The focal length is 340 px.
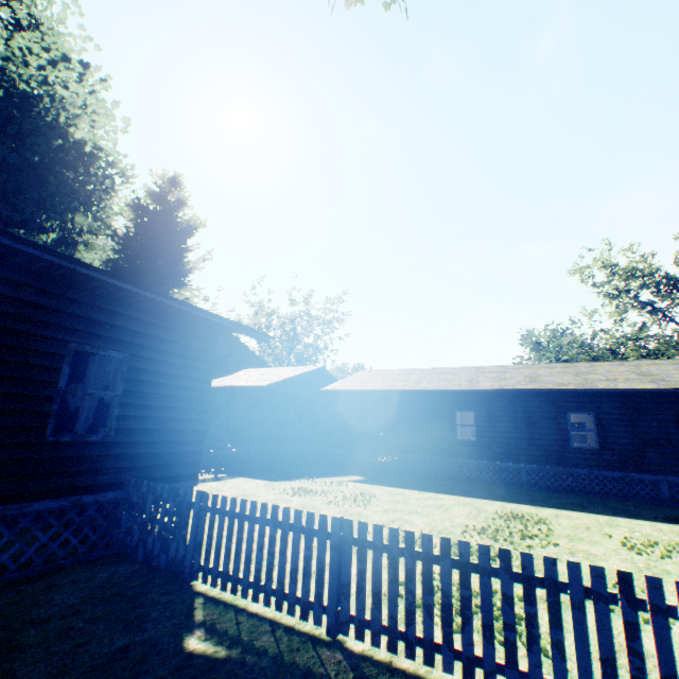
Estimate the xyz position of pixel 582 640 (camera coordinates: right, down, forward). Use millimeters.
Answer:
(2149, 2654, 2996)

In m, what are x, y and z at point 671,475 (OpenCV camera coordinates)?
(13.34, 5.48, 13.66)

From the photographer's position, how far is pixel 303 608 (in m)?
4.21

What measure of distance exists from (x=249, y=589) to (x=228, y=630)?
41.4 inches

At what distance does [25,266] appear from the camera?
5082 mm

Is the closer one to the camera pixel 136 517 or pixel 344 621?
pixel 344 621

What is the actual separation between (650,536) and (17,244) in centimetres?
1454

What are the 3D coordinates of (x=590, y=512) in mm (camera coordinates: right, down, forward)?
(8407, 5812, 11375)

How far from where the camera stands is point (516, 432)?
650 inches

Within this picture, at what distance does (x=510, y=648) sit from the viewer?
3.21 m

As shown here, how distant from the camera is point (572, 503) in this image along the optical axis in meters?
12.9

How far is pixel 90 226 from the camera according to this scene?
19641mm

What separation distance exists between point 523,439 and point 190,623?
16.2m

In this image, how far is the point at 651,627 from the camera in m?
2.82

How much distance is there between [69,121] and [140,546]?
1938cm

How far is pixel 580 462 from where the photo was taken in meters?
15.1

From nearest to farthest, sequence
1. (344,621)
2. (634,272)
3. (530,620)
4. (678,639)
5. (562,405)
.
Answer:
(530,620)
(344,621)
(678,639)
(562,405)
(634,272)

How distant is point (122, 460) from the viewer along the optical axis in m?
6.31

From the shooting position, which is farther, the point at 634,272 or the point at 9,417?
the point at 634,272

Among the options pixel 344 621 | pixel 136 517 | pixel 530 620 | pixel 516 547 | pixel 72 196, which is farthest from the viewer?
pixel 72 196

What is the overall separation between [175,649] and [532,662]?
358 cm

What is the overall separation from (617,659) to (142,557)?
670 centimetres

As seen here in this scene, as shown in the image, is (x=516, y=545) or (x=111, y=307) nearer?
(x=111, y=307)
